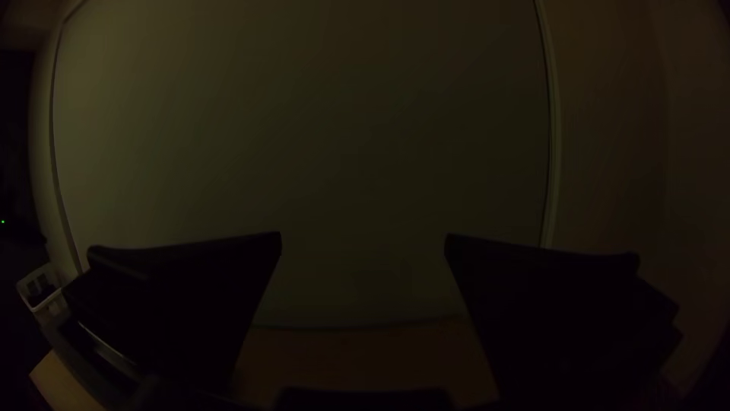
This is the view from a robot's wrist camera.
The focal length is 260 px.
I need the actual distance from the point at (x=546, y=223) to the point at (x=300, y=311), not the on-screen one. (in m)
0.706
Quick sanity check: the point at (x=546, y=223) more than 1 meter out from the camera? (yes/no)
no
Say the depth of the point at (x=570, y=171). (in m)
0.538
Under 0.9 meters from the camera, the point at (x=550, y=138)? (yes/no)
yes
